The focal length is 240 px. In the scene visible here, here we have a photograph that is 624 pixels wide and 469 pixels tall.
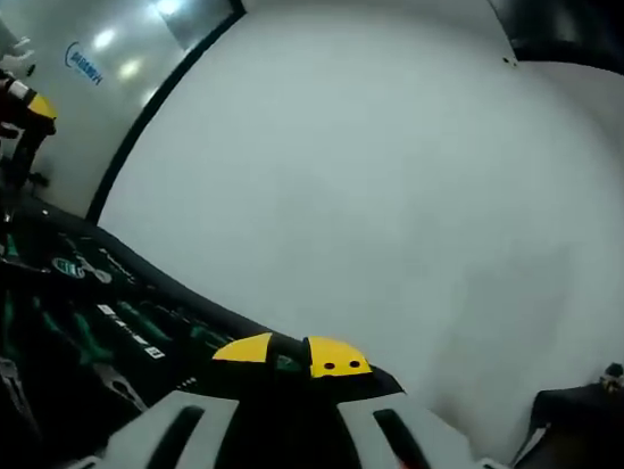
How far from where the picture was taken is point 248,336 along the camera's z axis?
364 millimetres

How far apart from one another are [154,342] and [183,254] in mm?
540

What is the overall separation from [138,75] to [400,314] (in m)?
1.360

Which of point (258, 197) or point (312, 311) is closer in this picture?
point (312, 311)

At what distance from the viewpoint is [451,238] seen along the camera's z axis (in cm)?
58.7

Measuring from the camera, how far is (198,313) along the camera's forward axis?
0.359 m

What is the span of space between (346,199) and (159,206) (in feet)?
2.063

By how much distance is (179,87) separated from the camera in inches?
34.60

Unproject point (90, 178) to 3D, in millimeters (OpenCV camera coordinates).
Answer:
(-947, -236, 687)

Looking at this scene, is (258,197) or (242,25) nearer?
(258,197)

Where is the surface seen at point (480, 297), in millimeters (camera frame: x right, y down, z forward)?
(473, 178, 538)

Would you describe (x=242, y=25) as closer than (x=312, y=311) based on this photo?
No

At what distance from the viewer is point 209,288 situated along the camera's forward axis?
63.5 centimetres

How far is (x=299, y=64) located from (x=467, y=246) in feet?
2.936

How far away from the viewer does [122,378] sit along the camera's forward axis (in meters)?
0.106

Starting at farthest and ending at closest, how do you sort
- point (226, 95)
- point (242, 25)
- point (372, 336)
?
point (242, 25)
point (226, 95)
point (372, 336)

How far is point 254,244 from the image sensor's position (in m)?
0.650

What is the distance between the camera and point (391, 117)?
69.2 cm

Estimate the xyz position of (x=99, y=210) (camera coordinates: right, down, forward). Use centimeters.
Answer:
(-92.9, -9.9, 75.1)

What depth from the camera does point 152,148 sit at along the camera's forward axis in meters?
0.795

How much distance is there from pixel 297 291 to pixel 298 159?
378 millimetres

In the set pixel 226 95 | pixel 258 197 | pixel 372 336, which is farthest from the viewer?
pixel 226 95

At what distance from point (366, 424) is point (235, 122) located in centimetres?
88.8
